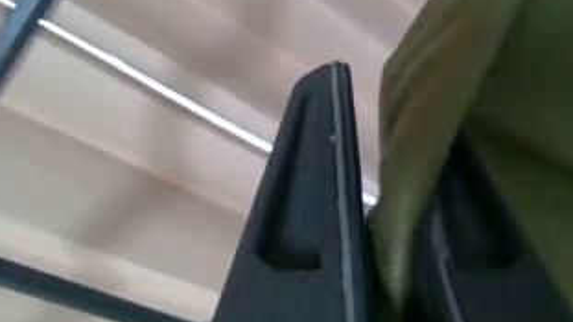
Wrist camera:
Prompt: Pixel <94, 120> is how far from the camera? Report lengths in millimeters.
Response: 679 millimeters.

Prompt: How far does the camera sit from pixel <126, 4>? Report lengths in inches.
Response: 24.9 inches.

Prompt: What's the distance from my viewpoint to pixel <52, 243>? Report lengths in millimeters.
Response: 715 millimeters.

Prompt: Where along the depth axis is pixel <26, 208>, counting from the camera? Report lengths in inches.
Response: 27.0 inches.

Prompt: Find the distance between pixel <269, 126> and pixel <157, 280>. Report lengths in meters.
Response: 0.247 meters.

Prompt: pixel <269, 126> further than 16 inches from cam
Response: Yes.

